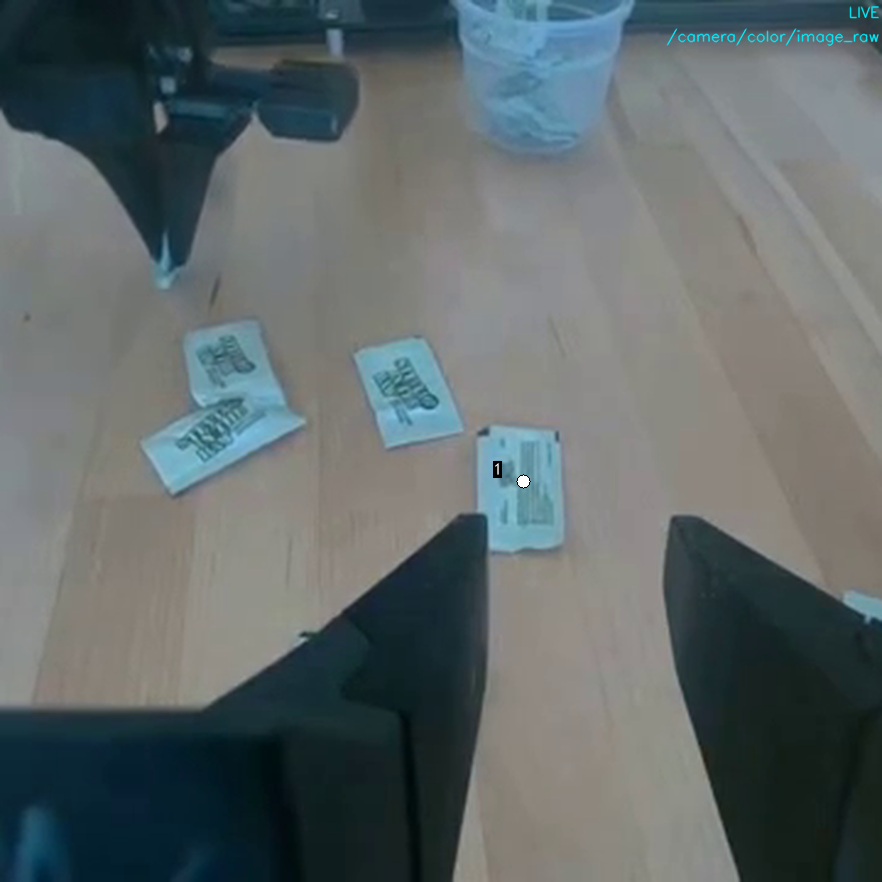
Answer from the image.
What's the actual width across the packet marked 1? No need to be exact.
34 millimetres
